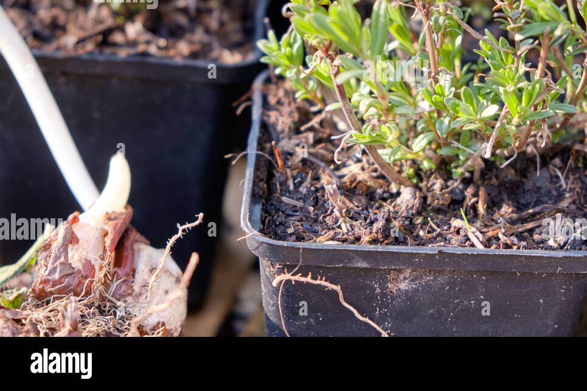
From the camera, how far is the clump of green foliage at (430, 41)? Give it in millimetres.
303 millimetres
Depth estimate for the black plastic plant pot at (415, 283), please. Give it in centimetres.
30.7 centimetres
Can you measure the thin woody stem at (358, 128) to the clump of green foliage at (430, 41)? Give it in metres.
0.030 metres
